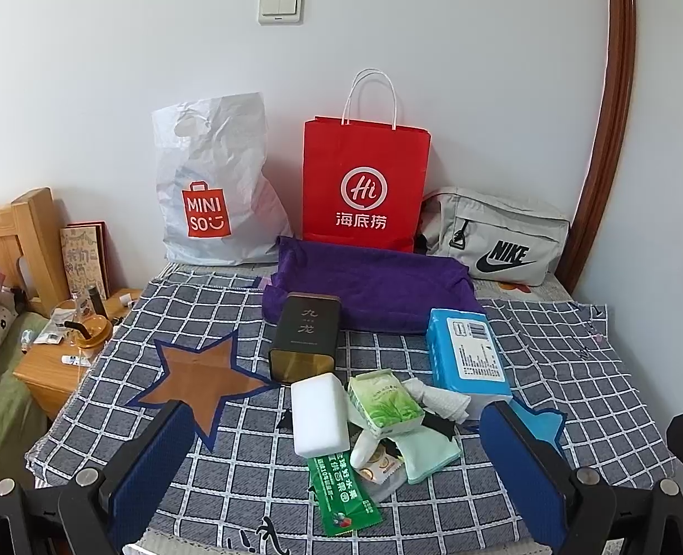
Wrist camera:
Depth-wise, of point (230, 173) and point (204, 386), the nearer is point (204, 386).
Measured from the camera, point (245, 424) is 35.3 cm away.
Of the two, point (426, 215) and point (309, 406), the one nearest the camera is point (309, 406).
